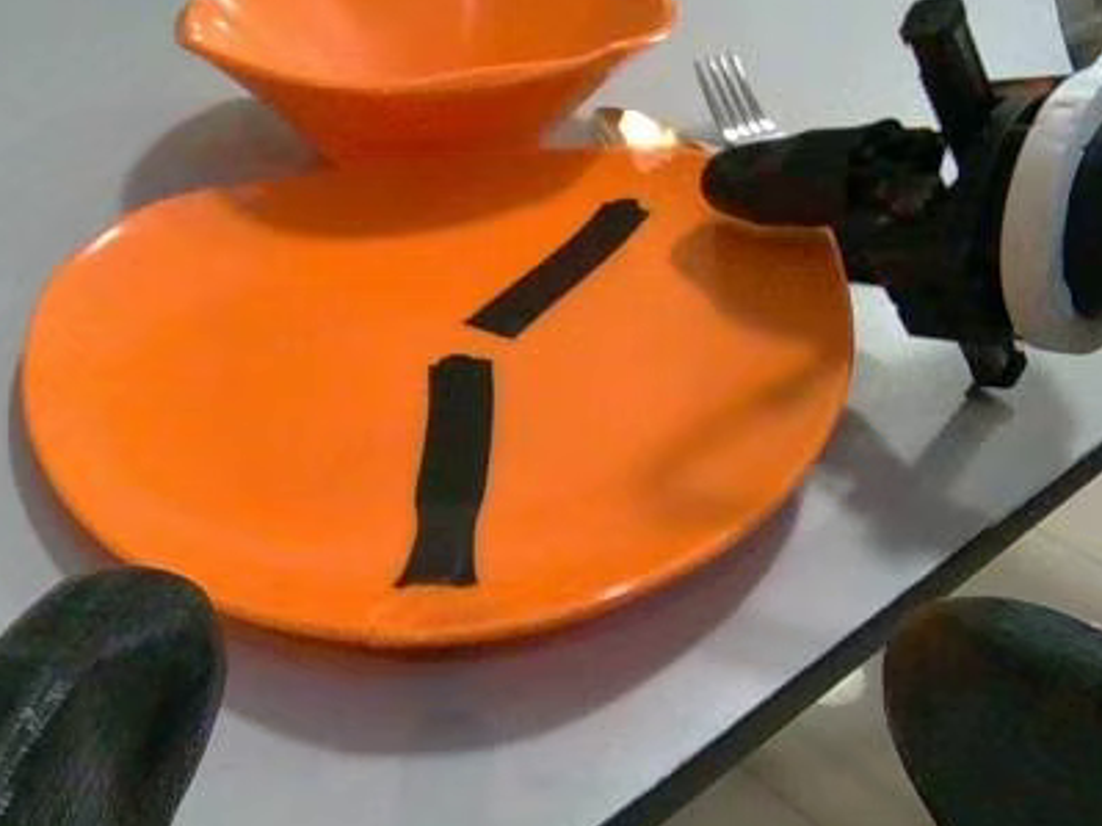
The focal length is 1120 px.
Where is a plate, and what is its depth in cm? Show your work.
Position in the image: (421, 393)
Endpoints: (27, 430), (848, 375)
Apparent span = sqrt((848 - 27)^2 + (430 - 375)^2) = 823 px
Actual span ≈ 21.5 cm
Depth = focal length * actual span / apparent span = 1120 * 21.5 / 823 = 29.3 cm
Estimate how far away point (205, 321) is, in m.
0.337
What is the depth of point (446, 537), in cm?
26.5
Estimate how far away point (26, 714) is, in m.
0.070
